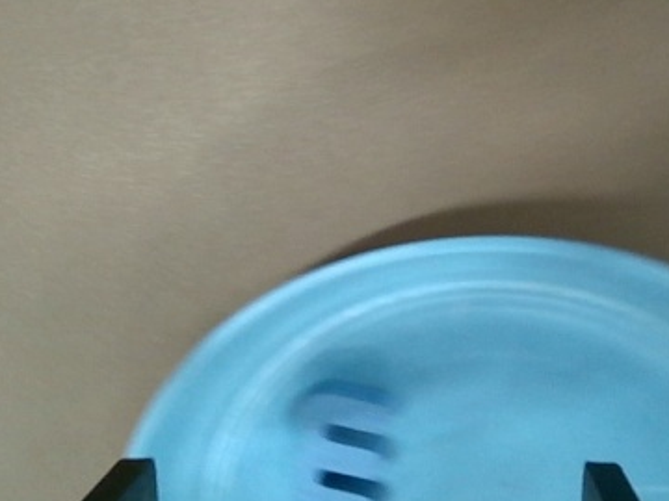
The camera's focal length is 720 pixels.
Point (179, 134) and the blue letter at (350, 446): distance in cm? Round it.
9
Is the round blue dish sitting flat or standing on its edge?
The round blue dish is lying flat.
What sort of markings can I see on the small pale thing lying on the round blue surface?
Dark bands across it
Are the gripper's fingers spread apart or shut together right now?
The gripper is open, with its two dark fingers far apart.
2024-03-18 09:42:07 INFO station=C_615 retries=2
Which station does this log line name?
C_615
